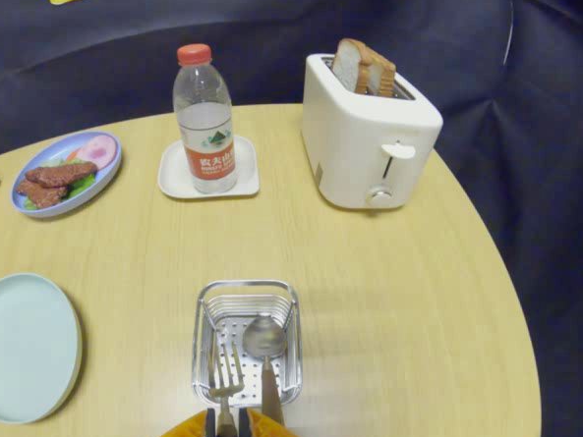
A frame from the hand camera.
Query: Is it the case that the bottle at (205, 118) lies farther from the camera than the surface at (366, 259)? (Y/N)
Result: N
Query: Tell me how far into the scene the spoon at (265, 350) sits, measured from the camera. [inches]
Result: 10.0 in
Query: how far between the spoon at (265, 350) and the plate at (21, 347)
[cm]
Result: 29.6 cm
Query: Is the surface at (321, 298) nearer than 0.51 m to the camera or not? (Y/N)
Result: Y
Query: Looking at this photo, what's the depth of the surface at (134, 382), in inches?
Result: 9.8 in
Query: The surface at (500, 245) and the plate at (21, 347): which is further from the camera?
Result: the surface at (500, 245)
